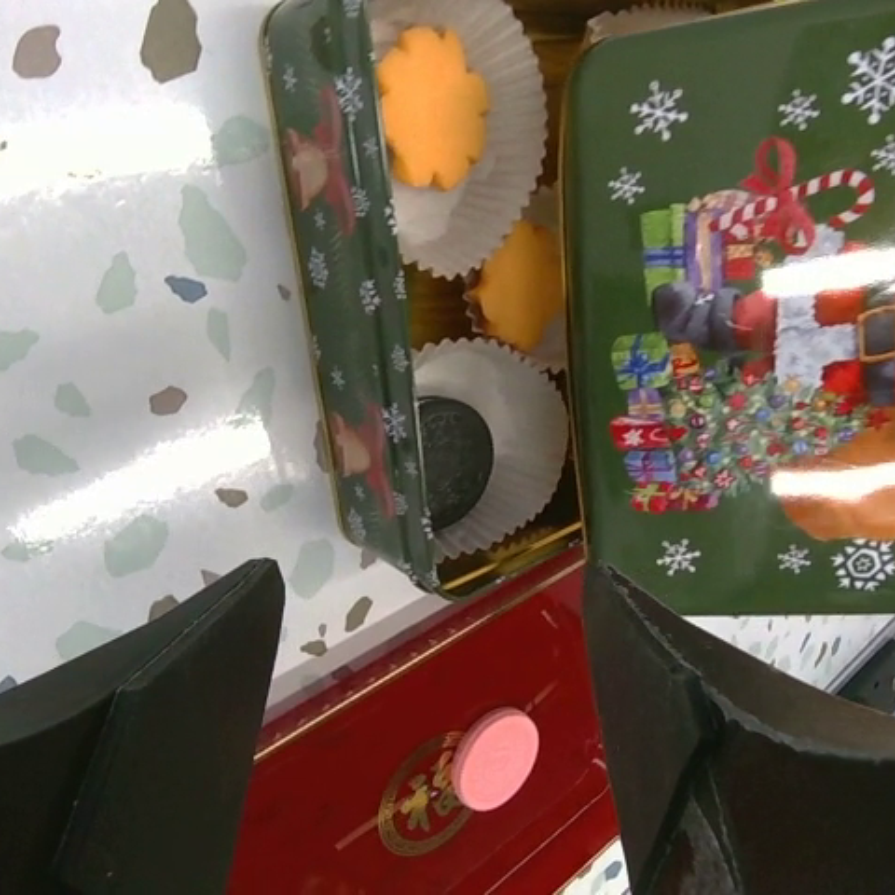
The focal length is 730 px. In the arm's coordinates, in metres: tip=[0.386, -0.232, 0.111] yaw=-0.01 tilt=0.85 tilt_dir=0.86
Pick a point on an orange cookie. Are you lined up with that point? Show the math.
Orange cookie: at (433, 101)
Where the gripper would land if lowered vertically: (251, 473)
Error right in the image ~ 0.051 m
Error up in the image ~ 0.110 m
Image right, in the arm's axes = (cos(yaw), sin(yaw)) = (cos(-0.01), sin(-0.01)) = (1.000, -0.010)
Image up, in the arm's axes = (-sin(yaw), cos(yaw)) = (0.010, 1.000)
Move = error right * image right + error up * image up = 0.051 * (1.000, -0.010) + 0.110 * (0.010, 1.000) = (0.052, 0.109) m
Goal = tip + move = (0.386, -0.232) + (0.052, 0.109) = (0.438, -0.123) m
Length of the move = sqrt(0.052**2 + 0.109**2) = 0.121 m
Lined up (within 0.02 m)? 0.121 >= 0.02, so no
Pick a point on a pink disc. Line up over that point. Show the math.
Pink disc: at (500, 746)
Where the gripper would land if lowered vertically: (251, 473)
Error right in the image ~ 0.098 m
Error up in the image ~ -0.134 m
Image right, in the arm's axes = (cos(yaw), sin(yaw)) = (cos(-0.01), sin(-0.01)) = (1.000, -0.010)
Image up, in the arm's axes = (-sin(yaw), cos(yaw)) = (0.010, 1.000)
Move = error right * image right + error up * image up = 0.098 * (1.000, -0.010) + (-0.134) * (0.010, 1.000) = (0.097, -0.135) m
Goal = tip + move = (0.386, -0.232) + (0.097, -0.135) = (0.483, -0.367) m
Length of the move = sqrt(0.097**2 + (-0.135)**2) = 0.166 m
Lined up before the move (within 0.02 m)? 0.166 >= 0.02, so no
